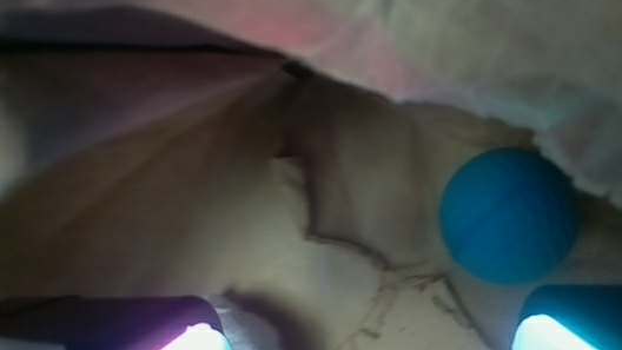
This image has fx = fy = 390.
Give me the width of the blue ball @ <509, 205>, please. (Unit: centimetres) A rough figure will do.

4 cm

